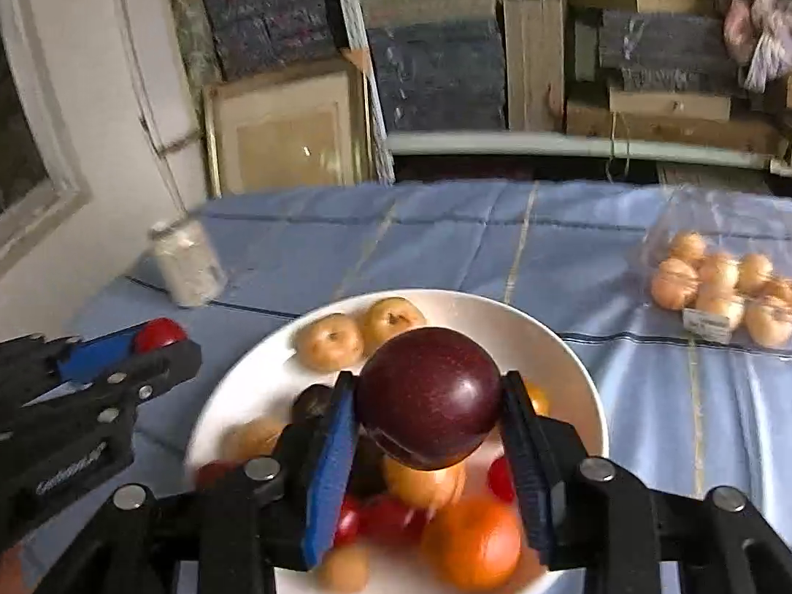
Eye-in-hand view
Question: The dark fruit at [428, 394] width?
a: 0.9 cm
b: 1.8 cm
c: 7.6 cm
d: 3.7 cm
Answer: d

Question: Work out how far the dark fruit at [428, 394] is from the camera's viewpoint.
a: 5.1 cm
b: 10.6 cm
Answer: b

